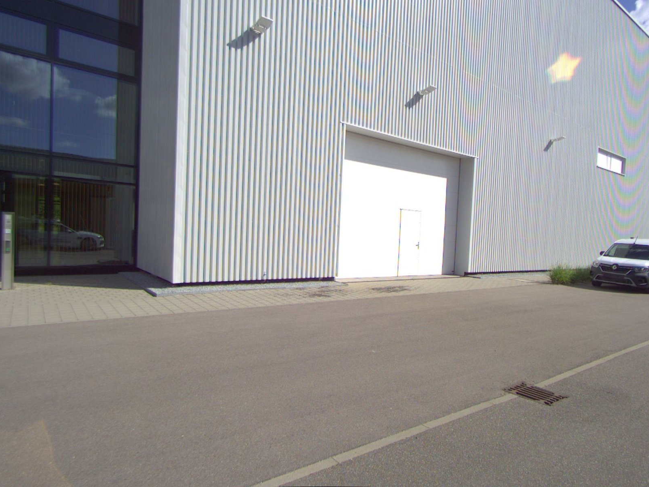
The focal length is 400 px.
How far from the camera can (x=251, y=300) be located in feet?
26.1

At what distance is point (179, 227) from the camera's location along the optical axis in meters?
8.81

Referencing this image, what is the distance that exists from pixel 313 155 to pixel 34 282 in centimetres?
713

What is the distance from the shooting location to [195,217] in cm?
904

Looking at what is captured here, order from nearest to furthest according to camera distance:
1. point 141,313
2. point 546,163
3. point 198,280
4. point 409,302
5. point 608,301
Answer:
point 141,313 → point 409,302 → point 198,280 → point 608,301 → point 546,163

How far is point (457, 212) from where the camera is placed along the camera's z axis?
51.4 ft

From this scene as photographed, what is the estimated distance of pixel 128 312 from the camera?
643 centimetres

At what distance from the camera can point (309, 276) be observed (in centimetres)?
1122

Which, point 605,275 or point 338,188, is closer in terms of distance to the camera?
point 338,188

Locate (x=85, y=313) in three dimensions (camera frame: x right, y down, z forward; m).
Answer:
(-3.74, 1.06, 6.27)

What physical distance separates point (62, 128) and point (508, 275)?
1538 centimetres

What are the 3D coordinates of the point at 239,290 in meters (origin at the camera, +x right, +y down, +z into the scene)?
(-1.88, 1.00, 8.85)

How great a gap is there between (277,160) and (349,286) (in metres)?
3.64

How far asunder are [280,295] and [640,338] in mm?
6714

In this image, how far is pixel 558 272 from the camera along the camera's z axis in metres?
14.6

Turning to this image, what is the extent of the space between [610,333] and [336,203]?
6.95 m

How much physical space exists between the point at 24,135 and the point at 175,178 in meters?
4.79

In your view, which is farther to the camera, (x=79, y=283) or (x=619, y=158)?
(x=619, y=158)

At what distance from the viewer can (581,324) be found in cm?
768

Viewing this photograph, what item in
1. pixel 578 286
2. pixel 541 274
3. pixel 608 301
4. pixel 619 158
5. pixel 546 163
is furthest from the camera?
pixel 619 158

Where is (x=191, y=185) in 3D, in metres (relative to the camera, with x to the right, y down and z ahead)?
(-2.97, -1.24, 8.95)

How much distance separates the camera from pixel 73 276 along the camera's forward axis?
1003 centimetres

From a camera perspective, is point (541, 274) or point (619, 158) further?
point (619, 158)
